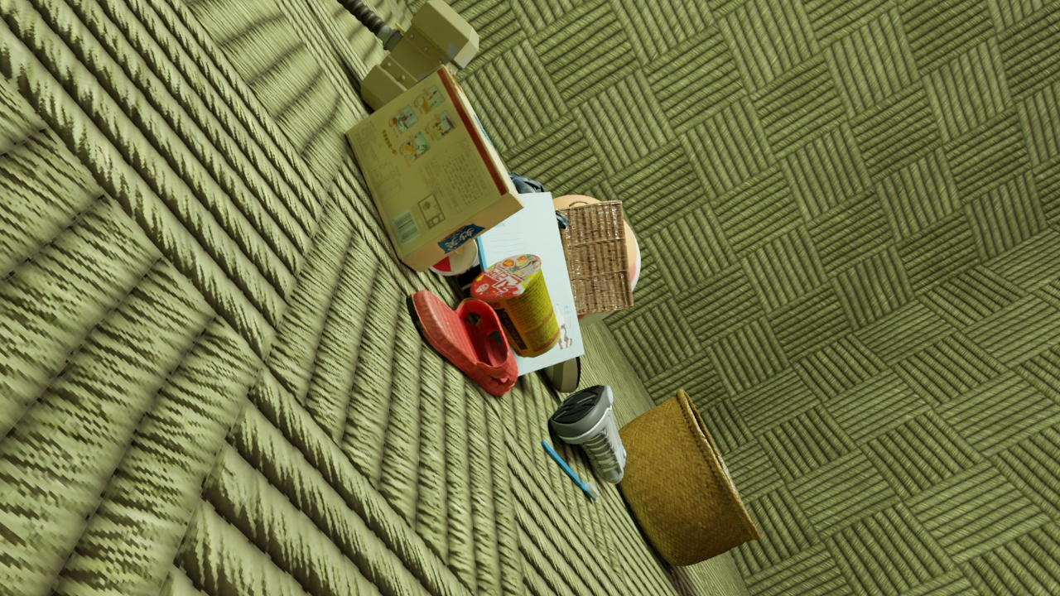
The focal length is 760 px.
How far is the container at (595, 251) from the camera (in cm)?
133.1
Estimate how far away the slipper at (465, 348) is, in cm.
89.9
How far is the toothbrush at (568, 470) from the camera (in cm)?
108.4
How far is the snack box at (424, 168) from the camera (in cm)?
91.7
